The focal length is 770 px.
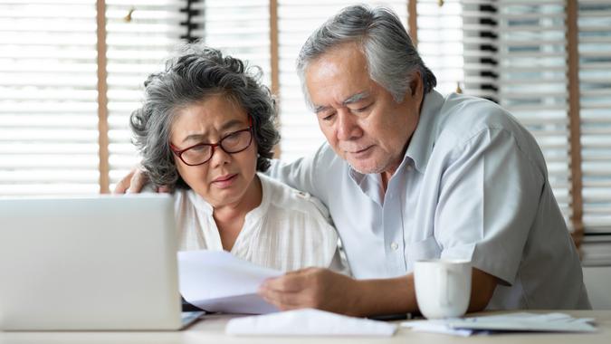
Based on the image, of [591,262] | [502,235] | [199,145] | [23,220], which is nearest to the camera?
[23,220]

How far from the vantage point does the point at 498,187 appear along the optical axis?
6.11 ft

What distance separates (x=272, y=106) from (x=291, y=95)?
1098 millimetres

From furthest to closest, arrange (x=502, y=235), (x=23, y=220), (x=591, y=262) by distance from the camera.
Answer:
1. (x=591, y=262)
2. (x=502, y=235)
3. (x=23, y=220)

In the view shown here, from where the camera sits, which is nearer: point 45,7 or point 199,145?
point 199,145

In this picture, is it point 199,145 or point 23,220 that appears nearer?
point 23,220

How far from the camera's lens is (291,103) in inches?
138

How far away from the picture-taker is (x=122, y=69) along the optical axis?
344 cm

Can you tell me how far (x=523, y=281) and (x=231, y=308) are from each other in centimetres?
83

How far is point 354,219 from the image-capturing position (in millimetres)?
2281

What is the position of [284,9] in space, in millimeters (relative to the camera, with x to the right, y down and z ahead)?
(-94, -737, 3506)

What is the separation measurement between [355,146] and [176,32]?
1674 mm

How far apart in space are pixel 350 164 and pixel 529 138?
0.49 meters

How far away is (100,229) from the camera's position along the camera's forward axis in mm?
1424

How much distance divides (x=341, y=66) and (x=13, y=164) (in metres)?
1.95

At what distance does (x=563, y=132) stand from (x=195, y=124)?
2.01 meters

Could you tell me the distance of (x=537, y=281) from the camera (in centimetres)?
209

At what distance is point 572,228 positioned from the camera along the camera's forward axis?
3473 millimetres

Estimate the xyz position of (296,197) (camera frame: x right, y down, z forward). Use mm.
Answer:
(-27, 77, 2311)

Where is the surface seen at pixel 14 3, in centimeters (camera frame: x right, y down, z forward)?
(-130, -75, 346)

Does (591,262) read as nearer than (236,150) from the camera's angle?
No

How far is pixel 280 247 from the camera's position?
2252 mm

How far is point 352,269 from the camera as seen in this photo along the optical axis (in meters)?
2.32
